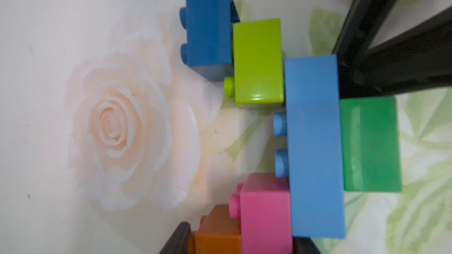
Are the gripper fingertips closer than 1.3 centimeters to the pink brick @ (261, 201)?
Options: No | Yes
No
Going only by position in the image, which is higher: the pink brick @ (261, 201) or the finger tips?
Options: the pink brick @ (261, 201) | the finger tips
the pink brick @ (261, 201)
